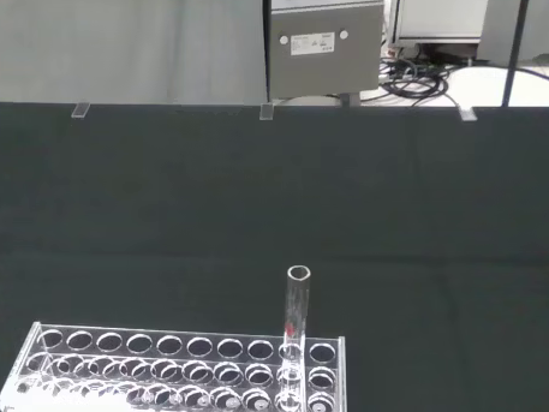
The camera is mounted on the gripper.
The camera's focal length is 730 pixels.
> Which is closer to where the photo was taken from, point (332, 208) or point (399, 342)?
point (399, 342)
> Check whether point (125, 60) lies at a greater depth than point (398, 215). Write 1 for yes and 0 for no.
1
> For the log: distance between point (399, 342) and point (398, 215)? No need to be exact.
8 inches
> Estimate the distance from the camera to point (243, 216). No need to be exact.
32 inches
> Tell me how far into the scene point (3, 363) sits, measured from the camera. No need to be exact.
25 inches
